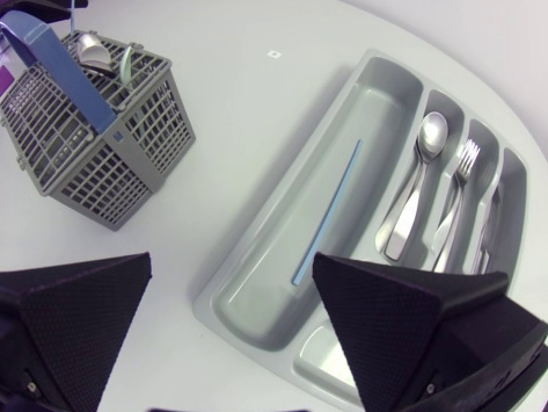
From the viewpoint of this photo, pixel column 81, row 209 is 17.9 cm away.
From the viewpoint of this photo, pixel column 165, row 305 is 22.6 cm away.
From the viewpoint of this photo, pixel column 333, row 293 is 9.0 cm away.
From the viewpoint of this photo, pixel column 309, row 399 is 20.1 cm away.
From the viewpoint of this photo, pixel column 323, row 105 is 31.1 cm away.
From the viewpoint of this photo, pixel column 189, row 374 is 20.5 cm away.
